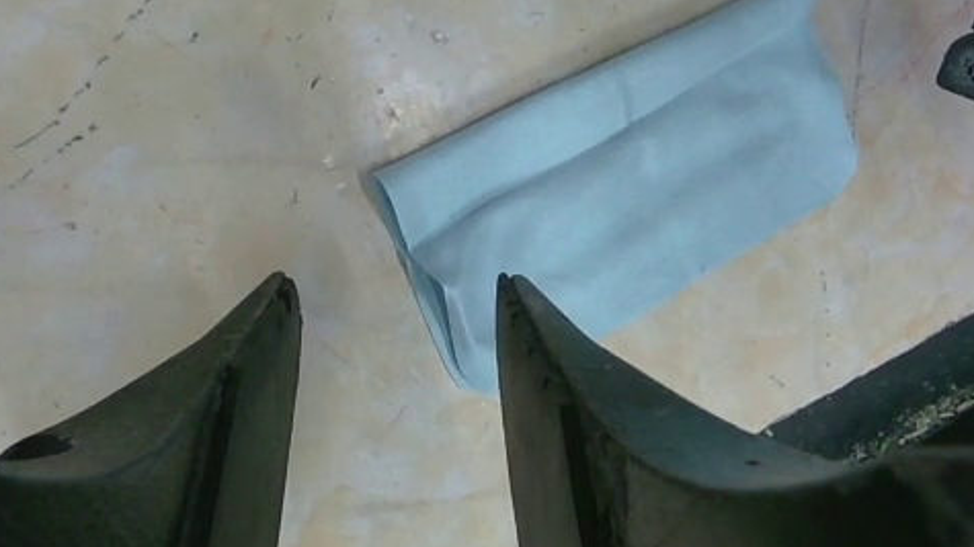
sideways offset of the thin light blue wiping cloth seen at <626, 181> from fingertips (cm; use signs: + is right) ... 5.9
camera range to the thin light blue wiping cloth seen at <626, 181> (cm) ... 20.9
